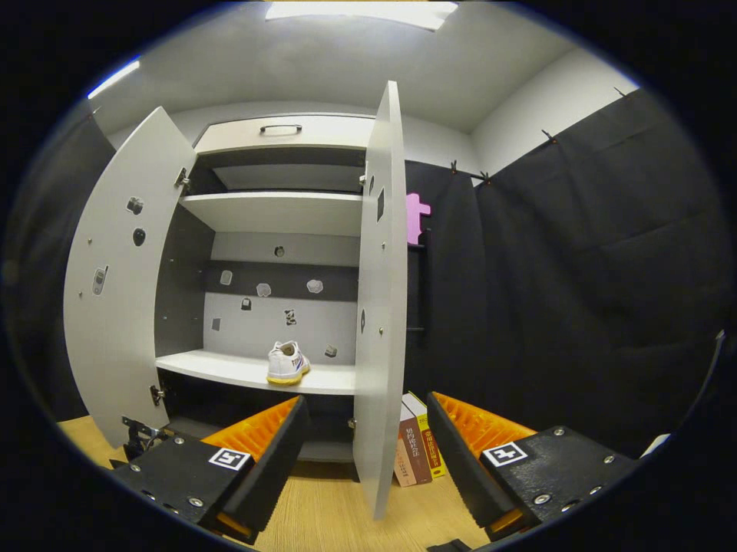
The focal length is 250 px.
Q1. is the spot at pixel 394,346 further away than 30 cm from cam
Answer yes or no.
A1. no

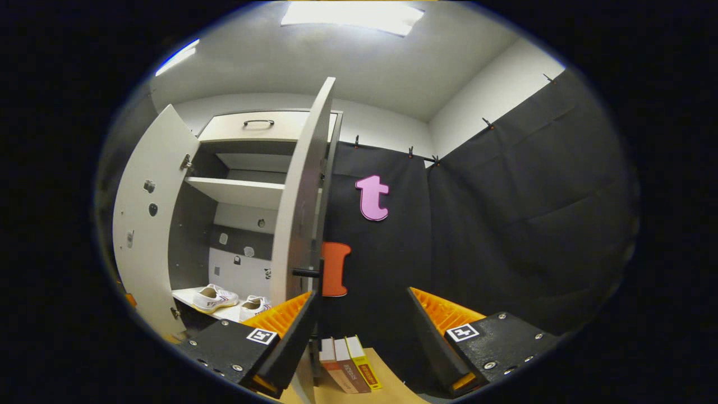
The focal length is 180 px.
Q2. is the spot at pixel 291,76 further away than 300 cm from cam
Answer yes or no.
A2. no

